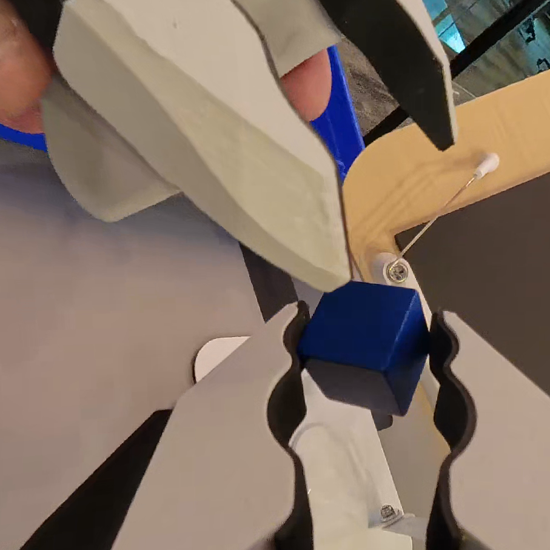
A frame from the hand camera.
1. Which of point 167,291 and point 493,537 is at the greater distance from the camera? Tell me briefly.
The more distant is point 167,291.
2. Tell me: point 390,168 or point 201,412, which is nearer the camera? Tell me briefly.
Closer: point 201,412
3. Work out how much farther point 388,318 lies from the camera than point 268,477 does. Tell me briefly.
The gap is 4 centimetres.
